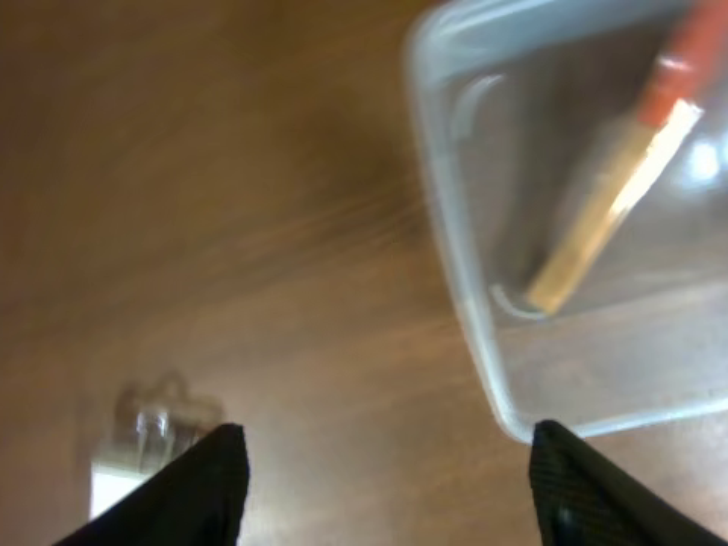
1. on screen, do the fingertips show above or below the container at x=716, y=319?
below
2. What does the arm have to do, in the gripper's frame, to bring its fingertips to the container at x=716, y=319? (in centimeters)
20.1 right, 8.6 down, 19.0 forward
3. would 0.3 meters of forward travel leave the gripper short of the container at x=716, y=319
no
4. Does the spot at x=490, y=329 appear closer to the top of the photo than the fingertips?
yes
